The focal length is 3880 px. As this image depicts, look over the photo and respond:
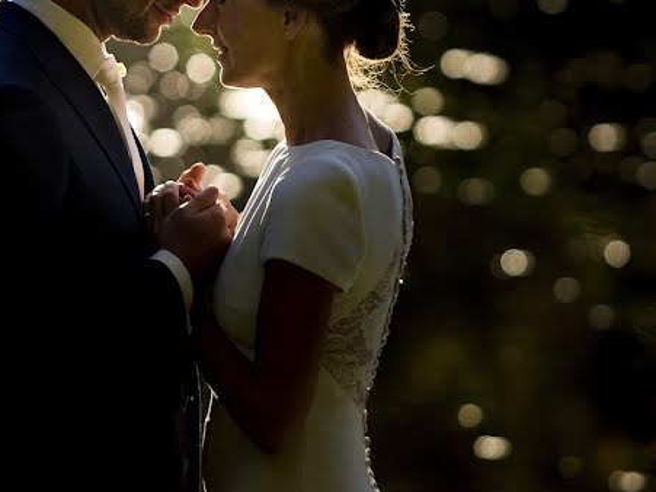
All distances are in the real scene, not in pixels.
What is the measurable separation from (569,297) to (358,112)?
15.2 metres

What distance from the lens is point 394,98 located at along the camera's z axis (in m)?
35.1

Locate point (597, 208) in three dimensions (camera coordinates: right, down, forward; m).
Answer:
(1.95, -0.27, 28.29)

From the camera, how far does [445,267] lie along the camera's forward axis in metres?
24.7

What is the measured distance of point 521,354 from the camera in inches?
843

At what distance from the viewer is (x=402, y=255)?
8674mm

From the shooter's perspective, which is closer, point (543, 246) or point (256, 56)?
point (256, 56)

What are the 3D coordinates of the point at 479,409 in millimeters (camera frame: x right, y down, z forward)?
(759, 821, 19541)

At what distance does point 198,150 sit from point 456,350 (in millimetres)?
12201

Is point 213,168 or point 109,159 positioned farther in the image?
point 213,168

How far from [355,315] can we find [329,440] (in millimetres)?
292

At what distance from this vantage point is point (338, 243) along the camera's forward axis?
8.15 metres

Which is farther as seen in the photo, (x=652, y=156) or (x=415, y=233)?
(x=652, y=156)

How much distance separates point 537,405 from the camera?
19816 mm

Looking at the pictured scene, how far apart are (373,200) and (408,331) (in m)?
13.8

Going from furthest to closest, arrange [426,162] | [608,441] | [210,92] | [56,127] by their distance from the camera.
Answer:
[210,92] > [426,162] > [608,441] > [56,127]

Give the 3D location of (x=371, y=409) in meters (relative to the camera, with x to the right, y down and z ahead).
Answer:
(0.22, 0.82, 19.43)

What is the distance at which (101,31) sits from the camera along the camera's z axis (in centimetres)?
842

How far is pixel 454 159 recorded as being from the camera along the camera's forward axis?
31.0 metres

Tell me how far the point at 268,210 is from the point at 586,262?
669 inches

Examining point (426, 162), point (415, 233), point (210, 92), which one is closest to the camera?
point (415, 233)

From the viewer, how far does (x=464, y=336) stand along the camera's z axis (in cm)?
2193

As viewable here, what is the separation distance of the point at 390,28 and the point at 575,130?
2434 centimetres
